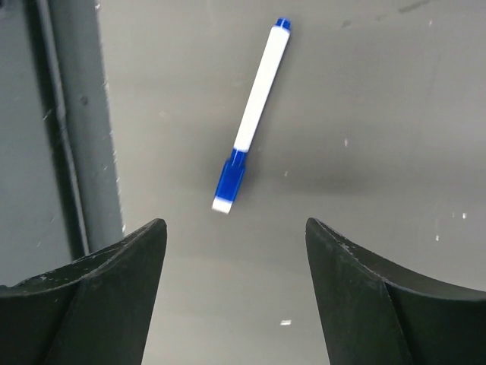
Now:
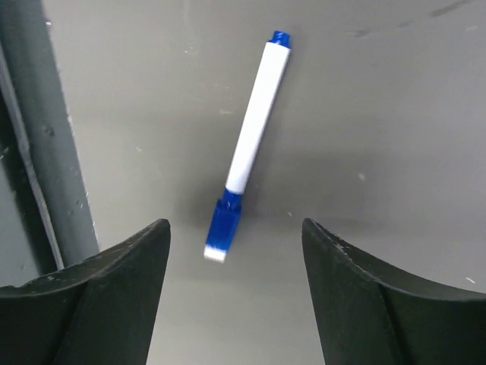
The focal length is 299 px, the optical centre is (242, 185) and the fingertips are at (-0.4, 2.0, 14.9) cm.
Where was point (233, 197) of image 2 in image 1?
[239, 154]
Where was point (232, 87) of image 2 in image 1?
[243, 63]
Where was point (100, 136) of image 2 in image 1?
[131, 102]
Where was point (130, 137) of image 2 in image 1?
[157, 103]
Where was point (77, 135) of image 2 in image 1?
[111, 100]
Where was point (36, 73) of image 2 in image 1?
[78, 49]
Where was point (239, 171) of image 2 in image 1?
[245, 133]
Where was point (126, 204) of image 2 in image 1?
[148, 163]
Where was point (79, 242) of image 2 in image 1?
[100, 201]
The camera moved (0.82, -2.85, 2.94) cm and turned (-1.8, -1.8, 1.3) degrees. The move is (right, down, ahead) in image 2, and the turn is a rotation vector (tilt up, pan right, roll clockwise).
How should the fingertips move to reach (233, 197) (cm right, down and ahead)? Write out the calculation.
In image 1: (239, 154)
Lens distortion: small
With the camera's turn undone = (239, 154) rotated by (1.8, 1.8, -1.3) degrees = (248, 144)
Disparity in y = 144 − 197 = -53 px
Pixels from centre = 144 − 185 = -41 px
Depth = (focal length × move down − pixels from centre × move ahead) ÷ disparity = (299 × (-2.85) − (-41) × 2.94) ÷ (-53) = (-852.15 − (-120.54)) ÷ (-53) = -731.61 ÷ (-53) = 13.8 cm
Right of the camera = (x − centre x) × depth ÷ focal length = (233 − 242) × 13.8 ÷ 299 = -0.4 cm
Down from the camera = (y − centre y) × depth ÷ focal length = (197 − 185) × 13.8 ÷ 299 = 0.6 cm
Offset = (right, down, depth) − fingertips = (-0.4, 0.6, 13.8) − (-0.4, 2.0, 14.9) = (0.0, -1.4, -1.1) cm
Between the fingers? maybe
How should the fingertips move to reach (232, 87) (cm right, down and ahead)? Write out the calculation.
In image 1: (243, 63)
Lens distortion: small
With the camera's turn undone = (243, 63) rotated by (1.8, 1.8, -1.3) degrees = (250, 52)
Disparity in y = 52 − 87 = -35 px
Pixels from centre = 52 − 185 = -133 px
Depth = (focal length × move down − pixels from centre × move ahead) ÷ disparity = (299 × (-2.85) − (-133) × 2.94) ÷ (-35) = (-852.15 − (-391.02)) ÷ (-35) = -461.13 ÷ (-35) = 13.2 cm
Right of the camera = (x − centre x) × depth ÷ focal length = (232 − 242) × 13.2 ÷ 299 = -0.4 cm
Down from the camera = (y − centre y) × depth ÷ focal length = (87 − 185) × 13.2 ÷ 299 = -4.3 cm
Offset = (right, down, depth) − fingertips = (-0.4, -4.3, 13.2) − (-0.4, 2.0, 14.9) = (0.0, -6.3, -1.7) cm
Between the fingers? no
